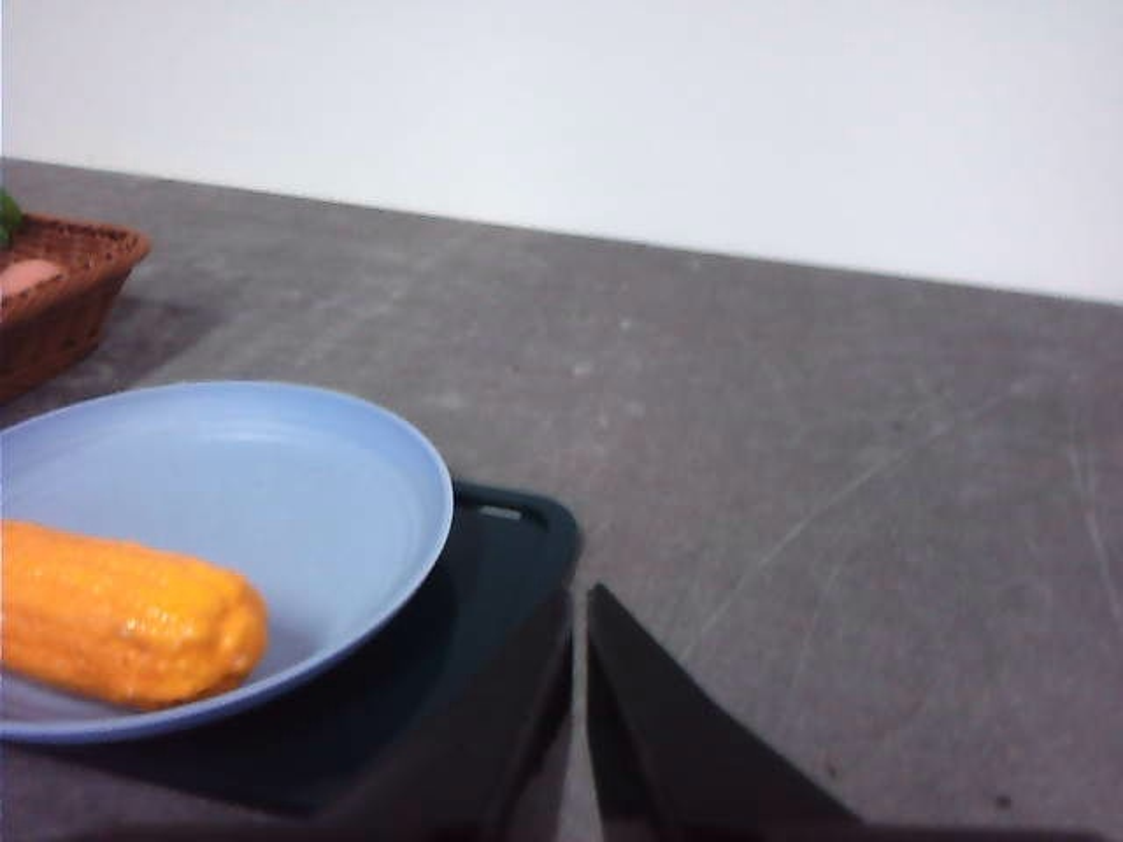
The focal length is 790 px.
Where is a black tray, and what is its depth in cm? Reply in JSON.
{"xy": [286, 755], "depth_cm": 23.7}
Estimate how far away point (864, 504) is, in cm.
38.2
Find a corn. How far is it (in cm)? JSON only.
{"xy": [130, 623], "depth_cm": 22.2}
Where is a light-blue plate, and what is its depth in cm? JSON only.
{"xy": [306, 490], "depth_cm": 34.8}
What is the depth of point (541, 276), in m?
0.617
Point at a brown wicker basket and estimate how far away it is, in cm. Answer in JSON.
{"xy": [53, 320], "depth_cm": 40.7}
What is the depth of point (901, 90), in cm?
60.3
